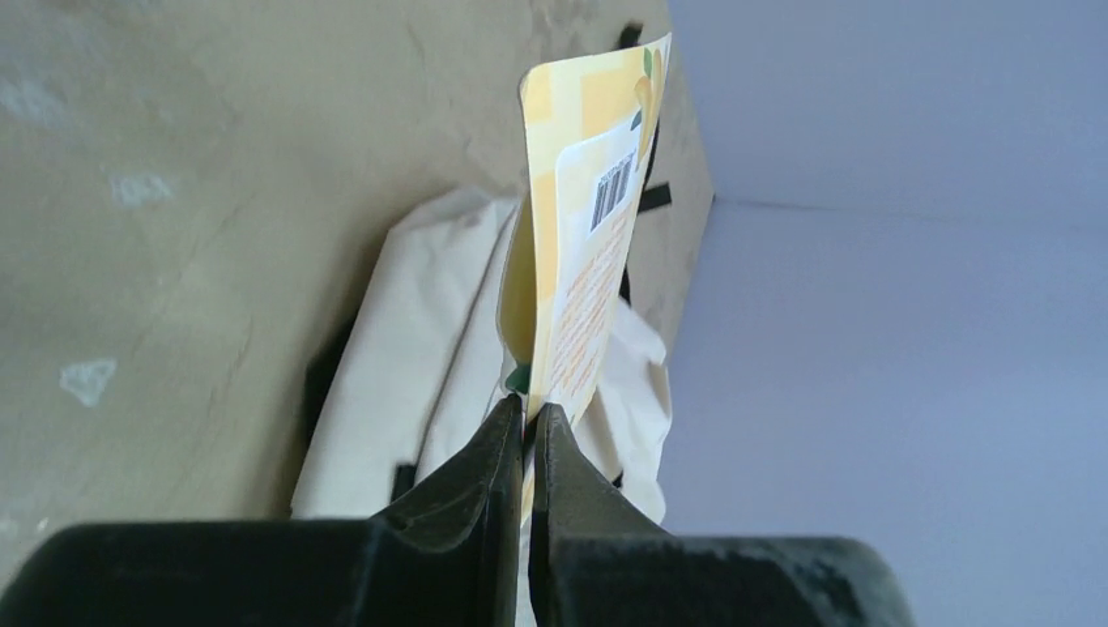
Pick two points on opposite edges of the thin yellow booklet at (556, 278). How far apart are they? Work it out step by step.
Real size ≈ 7.9 cm
Opposite edges: (532, 415), (598, 55)
Apparent size = √((598 − 532)² + (415 − 55)²) = 366 px
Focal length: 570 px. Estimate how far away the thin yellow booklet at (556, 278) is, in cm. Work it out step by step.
Depth = focal length × real size / apparent size = 570 × 7.9 / 366 = 12.3 cm
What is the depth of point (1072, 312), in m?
0.785
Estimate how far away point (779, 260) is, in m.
0.961
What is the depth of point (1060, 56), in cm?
56.5
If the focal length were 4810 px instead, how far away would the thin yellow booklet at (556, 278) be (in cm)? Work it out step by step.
Depth = focal length × real size / apparent size = 4810 × 7.9 / 366 = 103.8 cm
